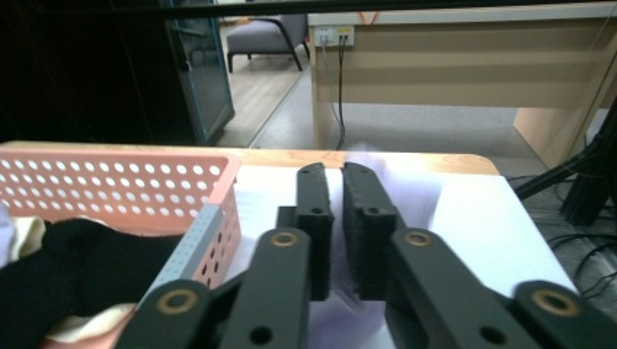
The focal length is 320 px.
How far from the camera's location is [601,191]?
3.528 ft

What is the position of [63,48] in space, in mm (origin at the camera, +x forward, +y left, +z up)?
(1175, 916, 470)

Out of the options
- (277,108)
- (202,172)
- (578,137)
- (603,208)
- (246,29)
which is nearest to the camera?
(202,172)

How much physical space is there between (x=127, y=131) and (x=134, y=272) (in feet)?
4.406

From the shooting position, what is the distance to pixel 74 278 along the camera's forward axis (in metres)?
0.224

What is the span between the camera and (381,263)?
7.9 centimetres

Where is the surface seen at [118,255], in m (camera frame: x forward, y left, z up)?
(0.242, 0.146, -0.063)

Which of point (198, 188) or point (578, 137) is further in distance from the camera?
point (578, 137)

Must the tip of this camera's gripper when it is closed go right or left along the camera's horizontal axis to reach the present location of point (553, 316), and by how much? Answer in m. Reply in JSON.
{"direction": "right", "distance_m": 0.031}

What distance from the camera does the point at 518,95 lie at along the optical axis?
1.326 metres

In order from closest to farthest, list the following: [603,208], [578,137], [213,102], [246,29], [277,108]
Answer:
[603,208] < [578,137] < [213,102] < [277,108] < [246,29]

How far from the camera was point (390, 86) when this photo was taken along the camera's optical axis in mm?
1388

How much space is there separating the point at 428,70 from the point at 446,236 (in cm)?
122.1

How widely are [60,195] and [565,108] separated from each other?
5.568 feet

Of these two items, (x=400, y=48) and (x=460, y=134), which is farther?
(x=460, y=134)

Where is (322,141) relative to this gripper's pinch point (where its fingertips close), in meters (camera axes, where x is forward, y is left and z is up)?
(1.510, -0.065, 0.172)

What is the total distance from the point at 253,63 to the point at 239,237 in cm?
348.9

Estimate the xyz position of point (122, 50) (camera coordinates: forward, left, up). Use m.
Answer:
(1.207, 0.711, 0.477)

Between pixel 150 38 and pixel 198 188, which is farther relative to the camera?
pixel 150 38

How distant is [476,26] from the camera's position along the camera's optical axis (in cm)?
121.0

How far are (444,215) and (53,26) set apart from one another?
4.771ft

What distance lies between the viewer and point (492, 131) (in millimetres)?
1805

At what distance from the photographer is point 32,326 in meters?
0.207

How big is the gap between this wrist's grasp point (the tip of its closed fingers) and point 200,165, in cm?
18.1

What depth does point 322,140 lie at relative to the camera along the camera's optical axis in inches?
63.72

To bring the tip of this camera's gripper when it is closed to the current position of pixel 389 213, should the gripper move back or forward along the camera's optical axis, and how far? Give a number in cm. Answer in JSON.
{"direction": "back", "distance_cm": 3.7}

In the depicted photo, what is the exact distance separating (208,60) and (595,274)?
1.847 metres
